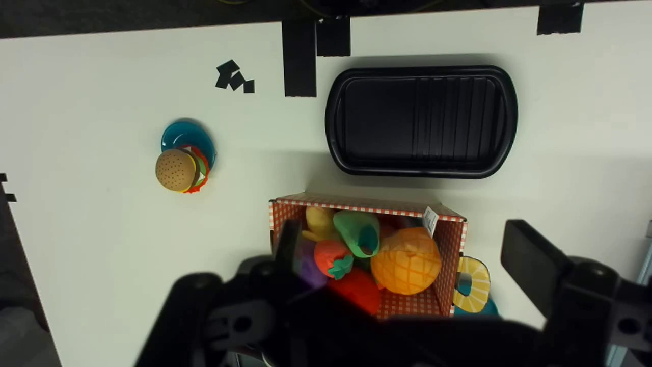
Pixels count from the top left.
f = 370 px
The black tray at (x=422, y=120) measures 15.3 cm across.
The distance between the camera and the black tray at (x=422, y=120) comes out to 53.4 cm.
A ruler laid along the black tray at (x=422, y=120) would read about 25.9 cm.
